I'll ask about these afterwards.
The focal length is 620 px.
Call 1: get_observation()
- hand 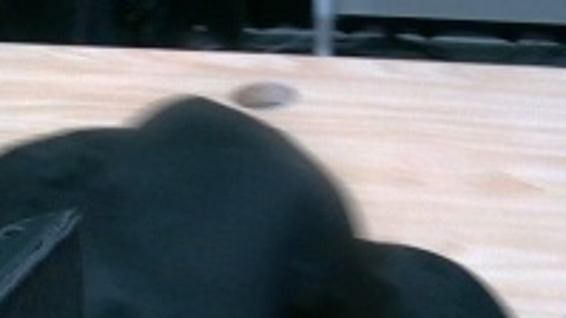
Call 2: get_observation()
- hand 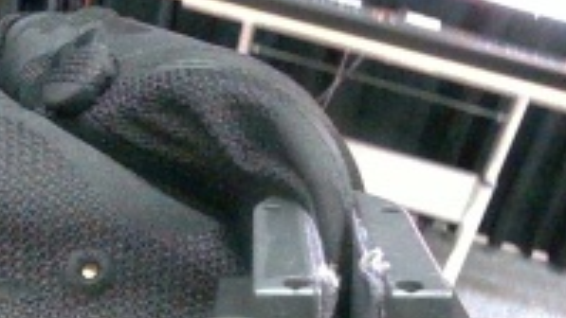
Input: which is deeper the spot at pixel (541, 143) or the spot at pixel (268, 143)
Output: The spot at pixel (541, 143).
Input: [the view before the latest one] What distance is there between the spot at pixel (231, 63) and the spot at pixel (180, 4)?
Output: 61.4 inches.
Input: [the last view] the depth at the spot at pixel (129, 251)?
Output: 5.0 inches.
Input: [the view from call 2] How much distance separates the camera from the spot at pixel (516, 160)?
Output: 83.9 inches.
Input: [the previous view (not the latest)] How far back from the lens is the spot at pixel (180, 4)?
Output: 79.7 inches.
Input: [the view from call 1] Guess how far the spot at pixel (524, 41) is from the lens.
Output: 83.7 inches.
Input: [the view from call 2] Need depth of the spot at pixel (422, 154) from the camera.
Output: 81.6 inches.
